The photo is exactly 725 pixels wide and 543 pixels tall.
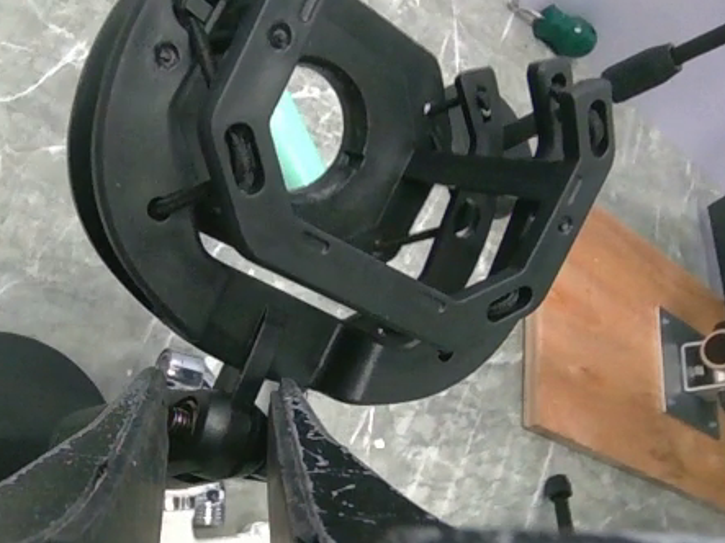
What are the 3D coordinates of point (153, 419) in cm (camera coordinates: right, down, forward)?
(-3.5, 2.5, 11.3)

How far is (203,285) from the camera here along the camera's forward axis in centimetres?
12.5

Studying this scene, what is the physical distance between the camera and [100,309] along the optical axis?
320 millimetres

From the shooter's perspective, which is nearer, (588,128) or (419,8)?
(588,128)

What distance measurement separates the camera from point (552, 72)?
0.149m

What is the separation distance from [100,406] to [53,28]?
194mm

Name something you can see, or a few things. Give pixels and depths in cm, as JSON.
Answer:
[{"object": "mount", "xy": [246, 154], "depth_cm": 11.1}]

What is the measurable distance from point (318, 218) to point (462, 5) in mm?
505

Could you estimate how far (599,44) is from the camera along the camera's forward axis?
736 millimetres

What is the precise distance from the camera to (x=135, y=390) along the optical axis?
0.125m

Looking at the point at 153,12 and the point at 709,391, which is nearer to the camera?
the point at 153,12

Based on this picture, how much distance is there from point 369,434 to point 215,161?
0.333 metres

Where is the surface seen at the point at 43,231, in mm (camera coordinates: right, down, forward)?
(-148, -19, 311)

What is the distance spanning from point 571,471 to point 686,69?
43.4 centimetres

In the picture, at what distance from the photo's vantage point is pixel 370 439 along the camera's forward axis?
16.44 inches

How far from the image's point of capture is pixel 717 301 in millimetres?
780

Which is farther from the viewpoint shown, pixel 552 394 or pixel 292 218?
pixel 552 394

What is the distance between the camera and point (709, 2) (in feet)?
2.264
